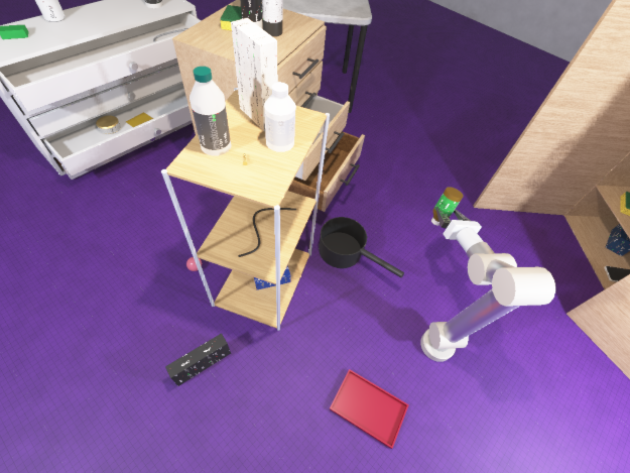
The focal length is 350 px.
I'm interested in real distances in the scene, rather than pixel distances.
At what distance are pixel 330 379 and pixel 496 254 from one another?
0.594 metres

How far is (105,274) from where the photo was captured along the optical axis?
121.1 cm

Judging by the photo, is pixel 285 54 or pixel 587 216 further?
pixel 587 216

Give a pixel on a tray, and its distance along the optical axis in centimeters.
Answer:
[370,408], 102.7 centimeters

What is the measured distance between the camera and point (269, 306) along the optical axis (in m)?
1.184

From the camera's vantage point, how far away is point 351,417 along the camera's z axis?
3.315 feet

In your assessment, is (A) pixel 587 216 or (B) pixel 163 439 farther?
(A) pixel 587 216

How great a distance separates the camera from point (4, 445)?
0.912 meters

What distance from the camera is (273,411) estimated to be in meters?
1.005

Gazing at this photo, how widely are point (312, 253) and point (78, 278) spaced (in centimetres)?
80.5

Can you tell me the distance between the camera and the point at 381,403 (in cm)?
103.7

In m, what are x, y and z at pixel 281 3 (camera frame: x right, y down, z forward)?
(-0.095, -0.666, 1.013)

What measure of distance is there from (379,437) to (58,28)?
1.693m

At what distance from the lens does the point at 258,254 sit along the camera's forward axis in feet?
3.098

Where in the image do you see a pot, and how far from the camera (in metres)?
(347, 242), 1.365 metres

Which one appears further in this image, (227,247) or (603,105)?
(603,105)

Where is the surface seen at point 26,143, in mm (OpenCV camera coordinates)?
(-1249, -401, 1540)

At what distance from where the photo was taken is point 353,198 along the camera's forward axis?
4.946 ft

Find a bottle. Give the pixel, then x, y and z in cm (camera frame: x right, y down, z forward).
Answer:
[210, 113], at (-18.9, -22.1, 63.9)

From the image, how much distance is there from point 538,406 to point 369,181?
3.336 ft
